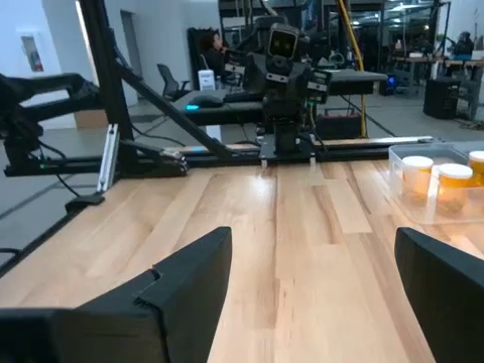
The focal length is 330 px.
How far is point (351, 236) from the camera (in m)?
0.453
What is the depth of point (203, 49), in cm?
508.2
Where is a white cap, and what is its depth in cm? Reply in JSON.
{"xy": [454, 170], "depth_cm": 47.0}
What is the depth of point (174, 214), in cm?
53.4
